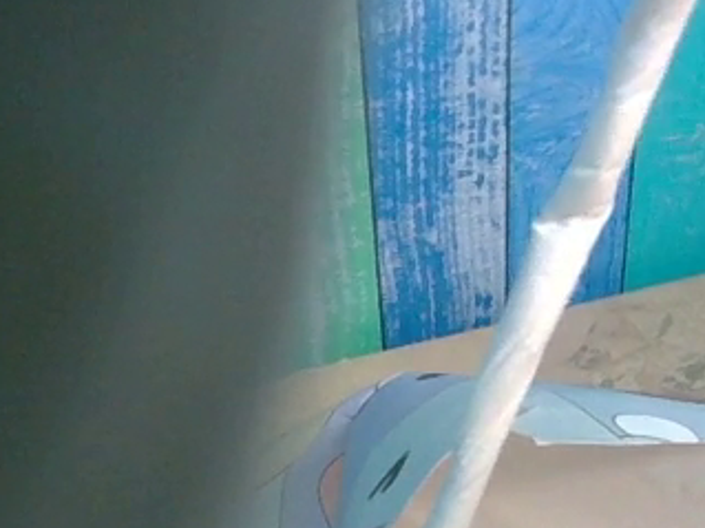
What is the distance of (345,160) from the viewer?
551 millimetres

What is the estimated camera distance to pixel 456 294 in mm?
617

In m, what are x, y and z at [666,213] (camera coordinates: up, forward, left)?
(0.036, 0.641, -0.229)

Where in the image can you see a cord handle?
(569,222)

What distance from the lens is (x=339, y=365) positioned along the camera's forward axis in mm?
589

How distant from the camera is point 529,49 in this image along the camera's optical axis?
55.8 cm

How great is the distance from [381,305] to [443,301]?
1.82 inches

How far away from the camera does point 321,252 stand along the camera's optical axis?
1.877 feet

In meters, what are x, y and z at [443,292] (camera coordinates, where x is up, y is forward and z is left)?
(-0.021, 0.613, -0.064)

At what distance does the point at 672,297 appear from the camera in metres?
0.629

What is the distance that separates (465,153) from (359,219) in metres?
0.081

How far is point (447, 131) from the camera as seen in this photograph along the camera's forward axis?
565mm

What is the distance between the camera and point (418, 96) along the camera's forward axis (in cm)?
54.9
